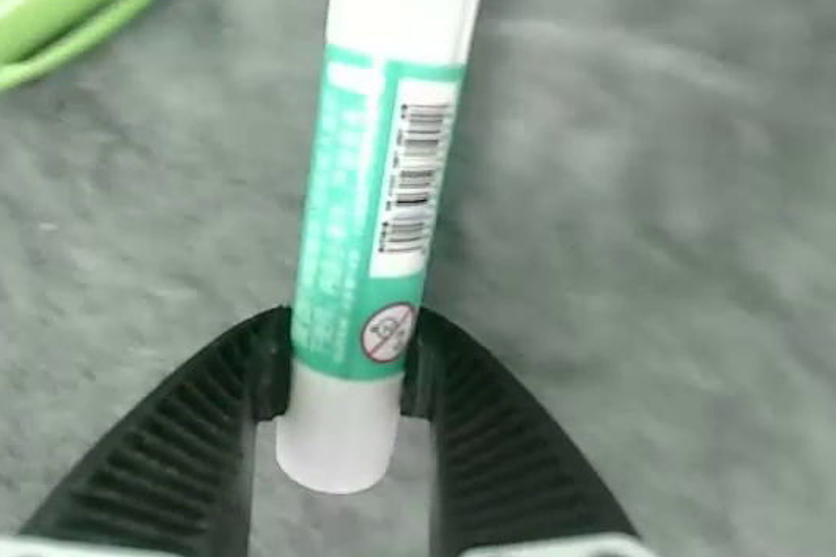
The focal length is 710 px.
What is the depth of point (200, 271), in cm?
12.8
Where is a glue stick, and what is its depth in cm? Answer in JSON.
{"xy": [402, 14], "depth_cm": 9.1}
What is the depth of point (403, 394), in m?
0.120
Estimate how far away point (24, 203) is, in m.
0.123
